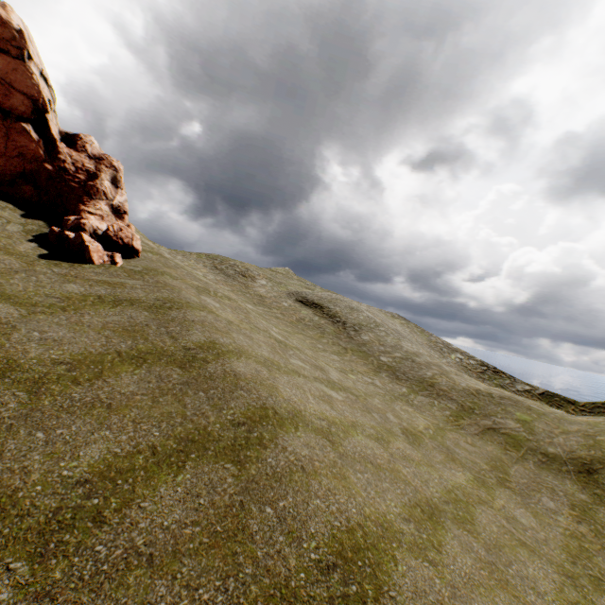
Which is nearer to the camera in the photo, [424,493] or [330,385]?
[424,493]

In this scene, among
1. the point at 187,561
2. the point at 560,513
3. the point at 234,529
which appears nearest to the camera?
the point at 187,561

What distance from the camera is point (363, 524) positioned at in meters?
6.01

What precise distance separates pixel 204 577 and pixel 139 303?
27.6ft

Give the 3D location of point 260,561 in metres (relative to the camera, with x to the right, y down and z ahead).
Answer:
(-0.65, 4.02, 4.69)

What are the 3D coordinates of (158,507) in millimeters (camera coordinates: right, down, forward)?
(-2351, 3338, 4934)

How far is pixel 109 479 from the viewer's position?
507cm

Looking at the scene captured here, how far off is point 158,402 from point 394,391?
54.5ft

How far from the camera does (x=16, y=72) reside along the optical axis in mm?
12945

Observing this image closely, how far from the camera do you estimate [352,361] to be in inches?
917

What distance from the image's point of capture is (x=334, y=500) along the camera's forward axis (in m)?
6.11

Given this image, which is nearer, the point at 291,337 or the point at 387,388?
the point at 387,388

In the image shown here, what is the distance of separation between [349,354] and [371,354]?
2.09 m

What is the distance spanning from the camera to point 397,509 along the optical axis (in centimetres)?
725

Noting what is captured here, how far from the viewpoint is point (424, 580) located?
5602 mm

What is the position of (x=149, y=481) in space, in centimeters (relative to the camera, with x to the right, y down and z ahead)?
(-265, 311, 525)

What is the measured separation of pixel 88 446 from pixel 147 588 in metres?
2.61

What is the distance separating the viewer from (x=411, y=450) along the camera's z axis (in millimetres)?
11883

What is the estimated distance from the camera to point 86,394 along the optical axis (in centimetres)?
641

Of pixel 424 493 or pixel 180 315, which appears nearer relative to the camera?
pixel 424 493

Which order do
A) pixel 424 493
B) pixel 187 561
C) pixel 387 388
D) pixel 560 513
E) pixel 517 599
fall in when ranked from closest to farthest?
pixel 187 561, pixel 517 599, pixel 424 493, pixel 560 513, pixel 387 388

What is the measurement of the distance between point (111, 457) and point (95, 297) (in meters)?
6.24

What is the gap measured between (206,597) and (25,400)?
4.88 metres
